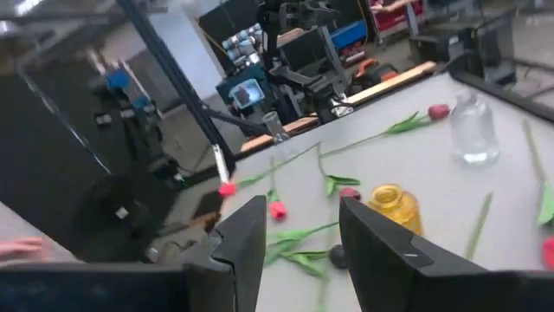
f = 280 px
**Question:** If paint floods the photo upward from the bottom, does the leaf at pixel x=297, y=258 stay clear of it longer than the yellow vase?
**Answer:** No

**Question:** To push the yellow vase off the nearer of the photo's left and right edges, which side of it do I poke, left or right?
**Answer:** Left

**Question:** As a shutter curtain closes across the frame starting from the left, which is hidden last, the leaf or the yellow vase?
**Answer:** The yellow vase

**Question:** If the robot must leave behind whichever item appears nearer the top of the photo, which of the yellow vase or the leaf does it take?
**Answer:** The leaf

